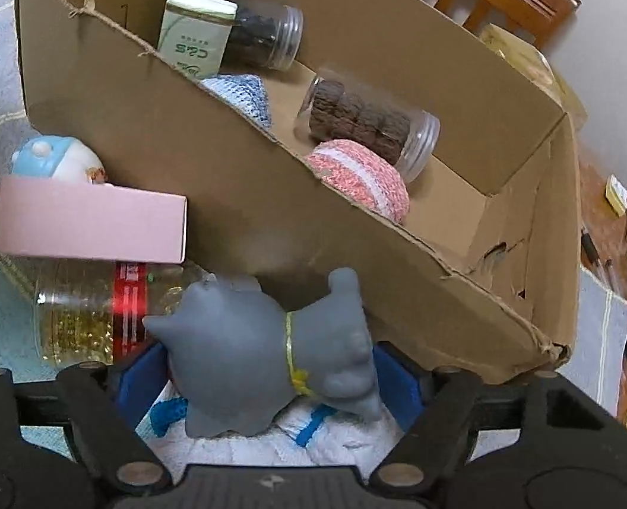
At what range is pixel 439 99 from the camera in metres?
0.32

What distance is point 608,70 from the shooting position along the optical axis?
886 mm

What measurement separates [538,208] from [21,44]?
1.004ft

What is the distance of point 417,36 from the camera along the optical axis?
0.29 m

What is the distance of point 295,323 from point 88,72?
134 millimetres

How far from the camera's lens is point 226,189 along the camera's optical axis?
16.1cm

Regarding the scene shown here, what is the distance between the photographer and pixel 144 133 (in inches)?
6.52

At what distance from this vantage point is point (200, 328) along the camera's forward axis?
0.398ft

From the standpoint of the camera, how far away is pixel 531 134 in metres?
0.30

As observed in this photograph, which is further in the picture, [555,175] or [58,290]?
[555,175]

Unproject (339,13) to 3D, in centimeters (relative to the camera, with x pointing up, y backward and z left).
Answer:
(18.5, -30.6, -2.4)

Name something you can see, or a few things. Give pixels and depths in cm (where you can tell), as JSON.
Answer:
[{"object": "clear plastic bottle", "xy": [92, 310]}, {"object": "cardboard box", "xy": [406, 264], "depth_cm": 14.3}, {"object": "pink carton", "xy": [92, 221], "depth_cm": 14.8}]

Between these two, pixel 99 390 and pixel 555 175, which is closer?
pixel 99 390

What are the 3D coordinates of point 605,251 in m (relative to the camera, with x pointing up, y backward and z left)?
(0.002, -0.420, -0.330)

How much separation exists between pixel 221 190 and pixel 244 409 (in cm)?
8.1

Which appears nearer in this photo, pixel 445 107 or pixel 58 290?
pixel 58 290

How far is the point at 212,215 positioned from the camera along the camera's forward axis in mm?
177

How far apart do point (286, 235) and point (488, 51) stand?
0.22m
